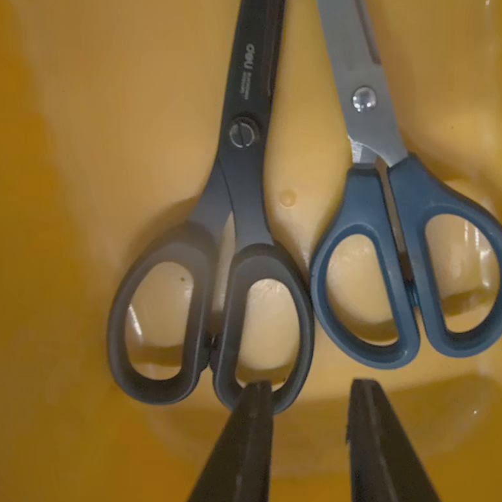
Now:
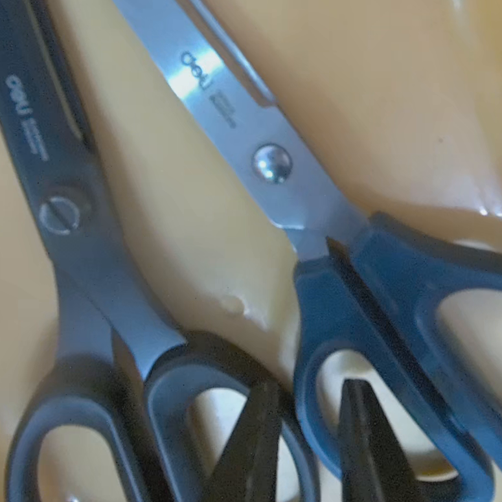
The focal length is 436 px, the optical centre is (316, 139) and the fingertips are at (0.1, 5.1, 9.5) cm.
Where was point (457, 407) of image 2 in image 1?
[419, 287]
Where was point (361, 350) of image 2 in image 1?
[372, 236]
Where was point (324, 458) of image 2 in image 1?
[320, 315]
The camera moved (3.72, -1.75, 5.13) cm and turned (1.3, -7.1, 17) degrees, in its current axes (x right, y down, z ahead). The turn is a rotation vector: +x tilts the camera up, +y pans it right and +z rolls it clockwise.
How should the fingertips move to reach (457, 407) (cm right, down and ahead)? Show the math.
Match in image 1: (419, 287)
Lens distortion: small
Without the rotation = (419, 287) rotated by (-1.3, 7.1, -17) degrees = (521, 258)
Parallax in y = 258 - 407 = -149 px
Pixels from centre = 258 - 139 = 119 px
Depth = (focal length × move down - pixels from centre × move ahead) / parallax = (436 × (-1.75) - 119 × 5.13) / (-149) = (-763 - 610.47) / (-149) = -1373.47 / (-149) = 9.2 cm
Right of the camera ≈ 3.0 cm
Down from the camera ≈ 5.3 cm
Offset = (right, down, depth) - fingertips = (3.0, 5.3, 9.2) - (0.1, 5.1, 9.5) = (2.9, 0.2, -0.3) cm
Between the fingers? maybe
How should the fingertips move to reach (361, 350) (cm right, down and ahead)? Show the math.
Match in image 1: (372, 236)
Lens distortion: small
Without the rotation = (372, 236) rotated by (-1.3, 7.1, -17) degrees = (456, 220)
Parallax in y = 220 - 350 = -130 px
Pixels from centre = 220 - 139 = 81 px
Depth = (focal length × move down - pixels from centre × move ahead) / parallax = (436 × (-1.75) - 81 × 5.13) / (-130) = (-763 - 415.53) / (-130) = -1178.53 / (-130) = 9.1 cm
Right of the camera ≈ 0.9 cm
Down from the camera ≈ 4.1 cm
Offset = (right, down, depth) - fingertips = (0.9, 4.1, 9.1) - (0.1, 5.1, 9.5) = (0.8, -1.0, -0.4) cm
Between the fingers? maybe
